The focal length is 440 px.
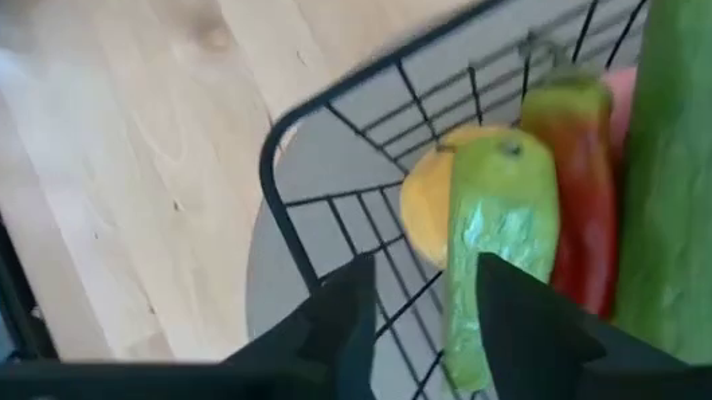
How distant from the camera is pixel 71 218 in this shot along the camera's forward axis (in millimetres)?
322

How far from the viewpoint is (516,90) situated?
23.9cm

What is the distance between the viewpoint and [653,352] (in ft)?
0.190

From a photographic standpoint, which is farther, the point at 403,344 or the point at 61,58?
the point at 61,58

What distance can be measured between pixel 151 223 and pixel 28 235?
0.359 feet

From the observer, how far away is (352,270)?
0.296 feet

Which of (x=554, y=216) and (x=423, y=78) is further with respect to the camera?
(x=423, y=78)

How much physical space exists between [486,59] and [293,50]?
0.387ft

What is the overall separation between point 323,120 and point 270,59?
0.053 m

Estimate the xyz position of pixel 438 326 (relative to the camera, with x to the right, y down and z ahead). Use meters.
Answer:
(0.048, 0.072, 0.246)

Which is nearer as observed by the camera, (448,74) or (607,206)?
(607,206)

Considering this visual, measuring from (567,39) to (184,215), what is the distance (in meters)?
0.257

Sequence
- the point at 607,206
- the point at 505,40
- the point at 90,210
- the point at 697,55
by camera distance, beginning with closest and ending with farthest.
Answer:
the point at 697,55 < the point at 607,206 < the point at 505,40 < the point at 90,210

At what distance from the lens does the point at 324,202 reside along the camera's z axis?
0.876 ft

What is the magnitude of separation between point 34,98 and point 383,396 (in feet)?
1.076

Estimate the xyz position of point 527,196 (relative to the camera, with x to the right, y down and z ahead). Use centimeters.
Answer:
(5.3, -0.1, 13.2)

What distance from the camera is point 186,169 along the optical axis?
295mm

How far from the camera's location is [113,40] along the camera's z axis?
31.2 centimetres

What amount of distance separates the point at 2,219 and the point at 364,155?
0.951 feet

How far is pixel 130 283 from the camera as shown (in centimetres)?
30.7

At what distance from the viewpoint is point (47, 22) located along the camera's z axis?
0.330m

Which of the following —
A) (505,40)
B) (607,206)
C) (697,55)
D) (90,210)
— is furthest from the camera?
(90,210)

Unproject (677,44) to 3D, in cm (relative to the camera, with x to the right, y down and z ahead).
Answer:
(9.9, -4.8, 12.7)
